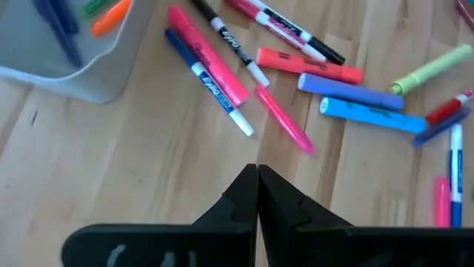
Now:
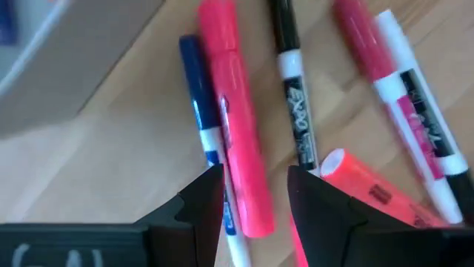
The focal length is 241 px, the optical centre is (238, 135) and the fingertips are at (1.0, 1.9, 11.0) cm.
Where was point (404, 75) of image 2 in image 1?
[264, 11]
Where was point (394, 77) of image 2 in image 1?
[261, 12]
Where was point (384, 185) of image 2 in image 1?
[284, 52]
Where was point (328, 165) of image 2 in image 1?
[257, 57]
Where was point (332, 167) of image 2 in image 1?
[259, 55]
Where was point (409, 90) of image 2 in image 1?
[270, 15]
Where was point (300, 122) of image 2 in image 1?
[234, 44]
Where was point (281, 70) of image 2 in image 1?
[214, 27]
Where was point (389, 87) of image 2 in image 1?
[262, 17]
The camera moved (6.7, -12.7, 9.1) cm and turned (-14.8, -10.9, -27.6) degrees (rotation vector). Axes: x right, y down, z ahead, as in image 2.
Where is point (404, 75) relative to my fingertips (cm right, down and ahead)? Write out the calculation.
In image 1: (264, 11)
Lens distortion: small
Without the rotation = (264, 11) rotated by (14.8, 10.9, 27.6) degrees = (408, -45)
Parallax in y = -45 − 75 = -120 px
Pixels from centre = -45 − 135 = -180 px
Depth = (focal length × move down − pixels from centre × move ahead) / parallax = (241 × (-12.7) − (-180) × 9.1) / (-120) = (-3060.7 − (-1638)) / (-120) = -1422.7 / (-120) = 11.9 cm
Right of the camera = (x − centre x) × depth / focal length = (404 − 238) × 11.9 / 241 = 8.2 cm
Down from the camera = (y − centre y) × depth / focal length = (75 − 135) × 11.9 / 241 = -3.0 cm
Offset = (right, down, depth) − fingertips = (8.2, -3.0, 11.9) − (1.0, 1.9, 11.0) = (7.2, -4.9, 0.9) cm
Would closing now pinch that exact spot? no
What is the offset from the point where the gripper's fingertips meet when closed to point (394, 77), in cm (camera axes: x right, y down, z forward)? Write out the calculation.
In image 1: (261, 12)
Lens distortion: small
Without the rotation = (261, 12) rotated by (14.8, 10.9, 27.6) degrees = (404, -45)
Parallax in y = -45 − 77 = -122 px
Pixels from centre = -45 − 135 = -180 px
Depth = (focal length × move down − pixels from centre × move ahead) / parallax = (241 × (-12.7) − (-180) × 9.1) / (-122) = (-3060.7 − (-1638)) / (-122) = -1422.7 / (-122) = 11.7 cm
Right of the camera = (x − centre x) × depth / focal length = (394 − 238) × 11.7 / 241 = 7.6 cm
Down from the camera = (y − centre y) × depth / focal length = (77 − 135) × 11.7 / 241 = -2.8 cm
Offset = (right, down, depth) − fingertips = (7.6, -2.8, 11.7) − (1.0, 1.9, 11.0) = (6.6, -4.7, 0.7) cm
Would closing now pinch that exact spot? no
